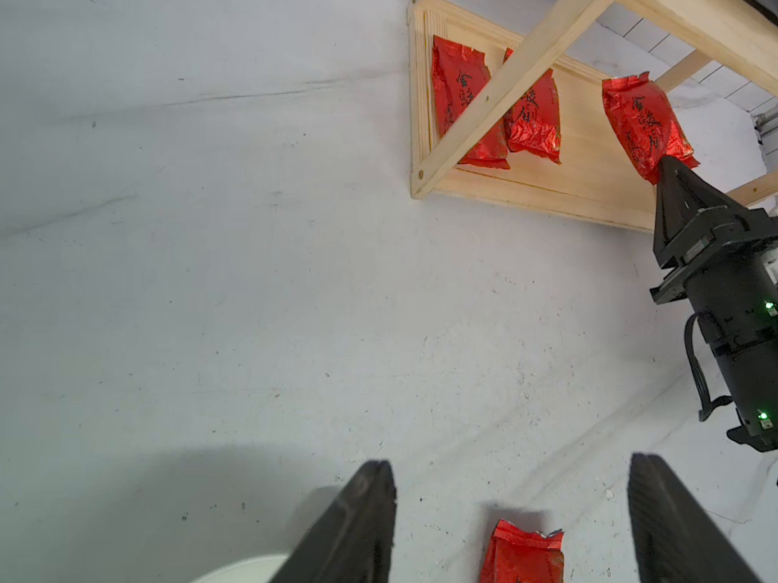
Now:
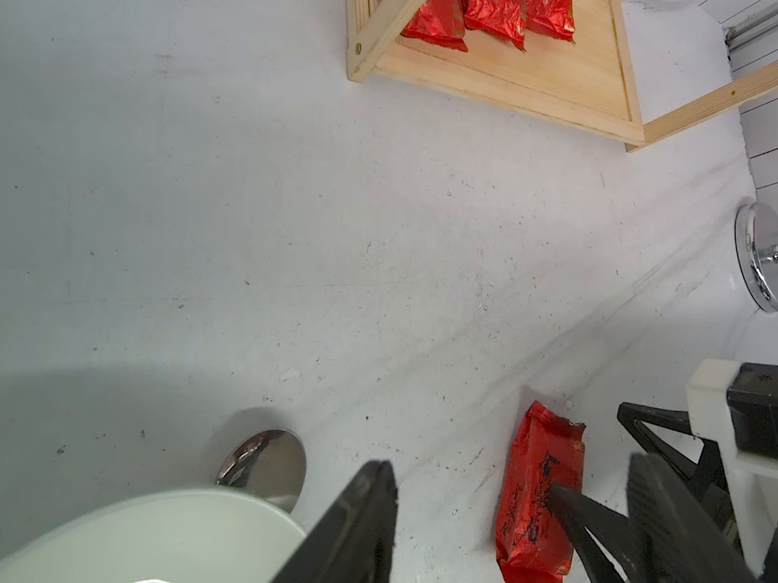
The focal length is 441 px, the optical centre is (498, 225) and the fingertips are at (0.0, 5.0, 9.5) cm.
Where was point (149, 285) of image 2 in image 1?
[255, 377]
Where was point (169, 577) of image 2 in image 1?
out of view
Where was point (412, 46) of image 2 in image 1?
[464, 169]
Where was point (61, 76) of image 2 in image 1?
[205, 214]
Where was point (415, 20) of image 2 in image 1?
[467, 152]
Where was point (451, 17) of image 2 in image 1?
[496, 142]
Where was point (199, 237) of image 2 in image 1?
[293, 337]
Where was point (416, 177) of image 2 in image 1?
[466, 278]
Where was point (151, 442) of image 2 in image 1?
[249, 514]
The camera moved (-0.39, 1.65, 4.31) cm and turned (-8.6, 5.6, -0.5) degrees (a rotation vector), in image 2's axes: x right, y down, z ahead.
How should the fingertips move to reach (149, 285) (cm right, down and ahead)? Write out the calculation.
In image 1: (255, 377)
Lens distortion: small
Without the rotation = (255, 377) rotated by (8.6, -5.6, 0.5) degrees = (206, 311)
Shift in x = 206 - 149 = 57 px
Pixels from centre = 206 - 498 = -292 px
Depth = (focal length · move right - pixels from centre · move ahead) / shift = (441 · (-0.39) - (-292) · 4.31) / 57 = (-171.99 - (-1258.52)) / 57 = 1086.53 / 57 = 19.1 cm
Right of the camera ≈ -15.2 cm
Down from the camera ≈ 2.4 cm
Offset = (right, down, depth) - fingertips = (-15.2, 2.4, 19.1) - (0.0, 5.0, 9.5) = (-15.2, -2.6, 9.6) cm
Between the fingers? no
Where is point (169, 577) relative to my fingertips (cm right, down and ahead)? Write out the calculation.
In image 1: out of view, so can't triangulate
Depth by eye ≈ 17.0 cm
Right of the camera ≈ -12.8 cm
Down from the camera ≈ 12.7 cm
Offset = (right, down, depth) - fingertips = (-12.8, 12.7, 17.0) - (0.0, 5.0, 9.5) = (-12.8, 7.7, 7.5) cm
Between the fingers? no
